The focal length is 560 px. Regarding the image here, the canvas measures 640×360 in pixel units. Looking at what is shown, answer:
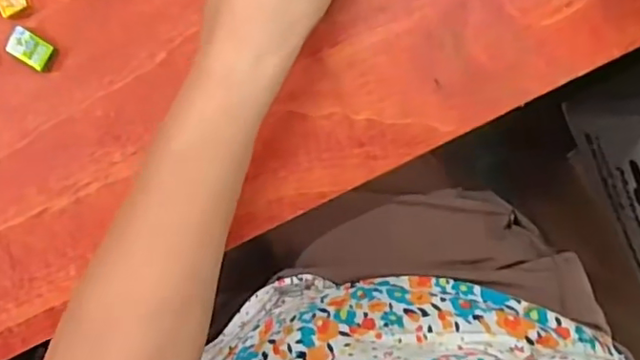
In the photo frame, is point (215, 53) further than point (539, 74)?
No

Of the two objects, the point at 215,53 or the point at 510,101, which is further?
the point at 510,101

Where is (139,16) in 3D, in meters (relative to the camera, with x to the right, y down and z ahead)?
(-0.104, -0.094, 0.308)

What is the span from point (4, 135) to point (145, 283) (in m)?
0.154

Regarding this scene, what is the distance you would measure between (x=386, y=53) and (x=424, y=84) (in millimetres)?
26

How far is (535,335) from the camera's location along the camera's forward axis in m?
0.349

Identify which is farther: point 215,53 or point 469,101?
point 469,101

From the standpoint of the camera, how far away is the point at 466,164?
976mm

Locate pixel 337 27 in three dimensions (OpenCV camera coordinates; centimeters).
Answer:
(0.8, -8.3, 29.9)

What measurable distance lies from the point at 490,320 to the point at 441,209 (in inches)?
2.95

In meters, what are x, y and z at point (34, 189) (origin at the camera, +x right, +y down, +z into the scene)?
(-0.170, 0.005, 0.321)

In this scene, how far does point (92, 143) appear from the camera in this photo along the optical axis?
316 mm

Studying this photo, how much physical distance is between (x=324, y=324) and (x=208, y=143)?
0.527 ft

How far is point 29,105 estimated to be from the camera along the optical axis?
12.28 inches

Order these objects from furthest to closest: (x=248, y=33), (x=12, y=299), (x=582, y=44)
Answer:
1. (x=12, y=299)
2. (x=582, y=44)
3. (x=248, y=33)

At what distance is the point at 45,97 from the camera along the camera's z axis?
0.311 metres

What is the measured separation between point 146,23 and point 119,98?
46 millimetres

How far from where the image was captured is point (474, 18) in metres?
0.299

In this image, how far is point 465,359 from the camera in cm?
32.2

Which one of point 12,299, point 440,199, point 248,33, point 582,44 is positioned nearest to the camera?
point 248,33

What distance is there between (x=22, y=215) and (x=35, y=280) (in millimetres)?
40

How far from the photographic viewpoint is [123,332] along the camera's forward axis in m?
0.235

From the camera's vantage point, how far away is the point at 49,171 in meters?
0.320
